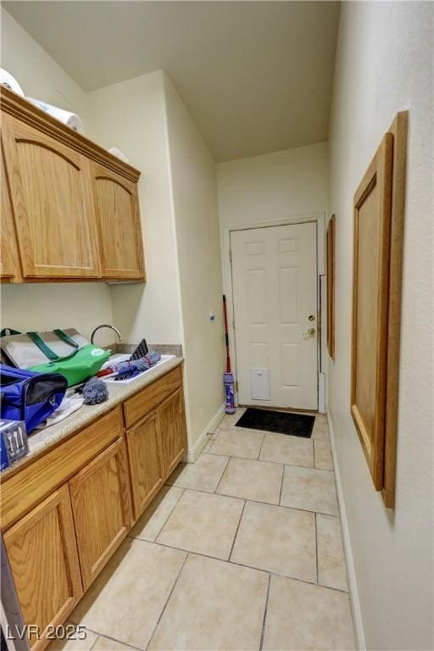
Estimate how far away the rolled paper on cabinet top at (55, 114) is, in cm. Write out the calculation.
Endpoints: (28, 97), (82, 131)
Physical size ~ 33.7 cm
Size in pixels = sqrt((82 - 28)**2 + (131 - 97)**2) = 64 px
Focal length ~ 280 px
Depth = focal length * physical size / size in pixels = 280 * 33.7 / 64 = 147.4 cm
